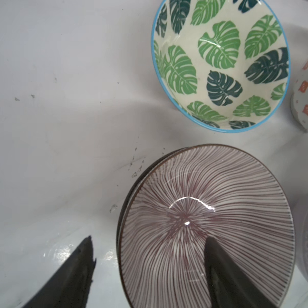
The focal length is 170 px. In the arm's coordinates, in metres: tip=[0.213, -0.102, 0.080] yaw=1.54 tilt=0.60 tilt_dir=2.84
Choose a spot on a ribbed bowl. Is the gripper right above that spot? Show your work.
Ribbed bowl: at (206, 208)
Going straight down, the gripper lands at: (133, 214)
Offset right in the image ≈ 0.060 m
Offset up in the image ≈ 0.009 m
Image right, in the arm's axes = (cos(yaw), sin(yaw)) = (cos(1.54), sin(1.54)) = (0.031, 1.000)
Image up, in the arm's axes = (-sin(yaw), cos(yaw)) = (-1.000, 0.031)
Move = offset right · image right + offset up · image up = 0.060 · (0.031, 1.000) + 0.009 · (-1.000, 0.031) = (-0.007, 0.060) m
Target = tip + move = (0.213, -0.102) + (-0.007, 0.060) = (0.206, -0.042) m
Length of the move = √((-0.007)² + 0.060²) = 0.060 m
Lined up (within 0.02 m)? 0.060 ≥ 0.02, so no
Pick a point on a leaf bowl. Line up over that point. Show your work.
Leaf bowl: at (220, 67)
Going straight down, the gripper lands at: (133, 214)
Offset right in the image ≈ 0.092 m
Offset up in the image ≈ 0.143 m
Image right, in the arm's axes = (cos(yaw), sin(yaw)) = (cos(1.54), sin(1.54)) = (0.031, 1.000)
Image up, in the arm's axes = (-sin(yaw), cos(yaw)) = (-1.000, 0.031)
Move = offset right · image right + offset up · image up = 0.092 · (0.031, 1.000) + 0.143 · (-1.000, 0.031) = (-0.140, 0.096) m
Target = tip + move = (0.213, -0.102) + (-0.140, 0.096) = (0.073, -0.006) m
Length of the move = √((-0.140)² + 0.096²) = 0.170 m
Lined up to begin with (within 0.02 m)? 0.170 ≥ 0.02, so no
